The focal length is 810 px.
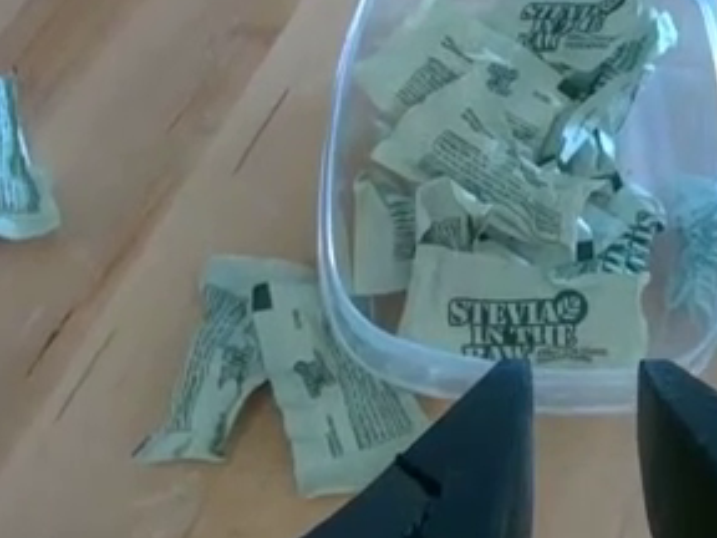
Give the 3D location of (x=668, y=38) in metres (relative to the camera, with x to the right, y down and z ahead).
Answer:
(0.086, -0.065, 0.215)

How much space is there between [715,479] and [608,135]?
167 millimetres

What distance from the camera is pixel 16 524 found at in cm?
19.9

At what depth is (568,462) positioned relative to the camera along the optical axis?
19.7 cm

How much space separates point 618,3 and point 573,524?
136 millimetres

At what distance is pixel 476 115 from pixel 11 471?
5.31 inches

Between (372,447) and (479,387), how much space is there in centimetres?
10.9

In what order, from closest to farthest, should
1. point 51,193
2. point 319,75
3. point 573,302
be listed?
point 573,302, point 51,193, point 319,75

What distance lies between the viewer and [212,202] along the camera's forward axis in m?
0.236

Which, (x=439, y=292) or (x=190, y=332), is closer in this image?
(x=439, y=292)

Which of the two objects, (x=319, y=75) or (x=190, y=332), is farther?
(x=319, y=75)

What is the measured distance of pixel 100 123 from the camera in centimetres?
25.0

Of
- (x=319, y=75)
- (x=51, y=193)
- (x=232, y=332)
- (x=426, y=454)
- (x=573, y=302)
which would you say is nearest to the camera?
(x=426, y=454)

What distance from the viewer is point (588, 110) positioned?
0.710 ft

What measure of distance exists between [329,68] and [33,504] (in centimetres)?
14.3

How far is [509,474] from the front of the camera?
0.237ft

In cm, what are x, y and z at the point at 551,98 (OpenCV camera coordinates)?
(5.2, -4.6, 21.3)

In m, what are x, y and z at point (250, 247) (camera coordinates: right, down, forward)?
(-0.028, -0.006, 0.229)

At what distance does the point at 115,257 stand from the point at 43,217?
2.0 cm

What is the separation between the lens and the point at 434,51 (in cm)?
19.7

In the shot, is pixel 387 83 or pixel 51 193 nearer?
pixel 387 83

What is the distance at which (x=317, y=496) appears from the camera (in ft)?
0.647

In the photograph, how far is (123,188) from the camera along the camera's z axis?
239 mm
